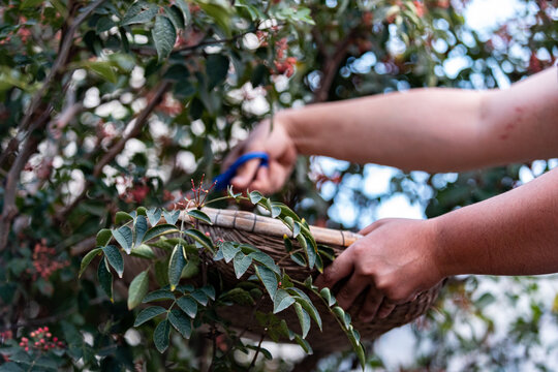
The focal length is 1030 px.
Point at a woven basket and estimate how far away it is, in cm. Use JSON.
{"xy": [274, 248], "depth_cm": 126.6}
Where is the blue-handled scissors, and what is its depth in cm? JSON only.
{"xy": [236, 166], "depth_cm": 161.8}
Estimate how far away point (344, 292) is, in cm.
129.7
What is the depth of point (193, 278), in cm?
130.6
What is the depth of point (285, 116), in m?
1.739
